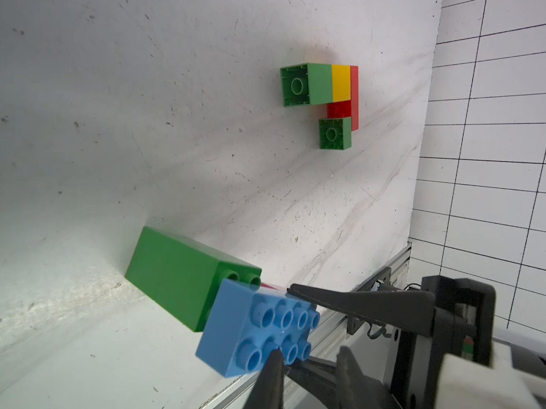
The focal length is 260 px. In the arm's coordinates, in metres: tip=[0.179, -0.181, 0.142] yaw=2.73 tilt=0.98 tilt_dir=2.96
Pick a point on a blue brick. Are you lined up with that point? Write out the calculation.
Blue brick: pixel (257, 321)
Where the gripper would land if it went straight down: (251, 330)
Offset right in the picture: about 0.002 m
Offset up in the picture: about 0.004 m
Picture right, in the arm's axes = (cos(yaw), sin(yaw)) = (cos(2.73), sin(2.73)) = (-0.916, 0.400)
Picture up, in the arm's axes = (-sin(yaw), cos(yaw)) = (-0.400, -0.916)
Move = offset right * picture right + offset up * picture up = 0.002 * (-0.916, 0.400) + 0.004 * (-0.400, -0.916) = (-0.003, -0.003) m
New position = tip + move = (0.179, -0.181) + (-0.003, -0.003) = (0.176, -0.184) m
Distance to move = sqrt((-0.003)^2 + (-0.003)^2) = 0.004 m
Lined up (within 0.02 m)? 0.004 < 0.02, so yes
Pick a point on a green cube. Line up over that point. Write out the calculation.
Green cube: pixel (334, 129)
Where the gripper would land if it went straight down: (251, 330)
Offset right in the picture: about 0.207 m
Offset up in the picture: about 0.077 m
Picture right, in the arm's axes = (cos(yaw), sin(yaw)) = (cos(2.73), sin(2.73)) = (-0.916, 0.400)
Picture up, in the arm's axes = (-sin(yaw), cos(yaw)) = (-0.400, -0.916)
Move = offset right * picture right + offset up * picture up = 0.207 * (-0.916, 0.400) + 0.077 * (-0.400, -0.916) = (-0.220, 0.012) m
New position = tip + move = (0.179, -0.181) + (-0.220, 0.012) = (-0.041, -0.169) m
Distance to move = sqrt((-0.220)^2 + 0.012^2) = 0.220 m
Lined up before the move (within 0.02 m)? 0.220 >= 0.02, so no
